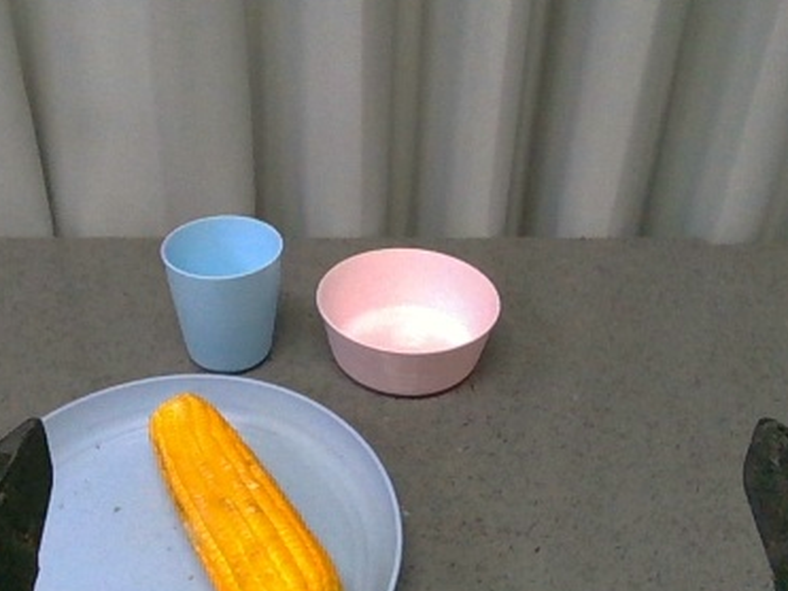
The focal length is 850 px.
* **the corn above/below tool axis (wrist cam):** 9.2 inches down.
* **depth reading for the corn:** 14.2 inches.
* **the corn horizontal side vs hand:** Left.
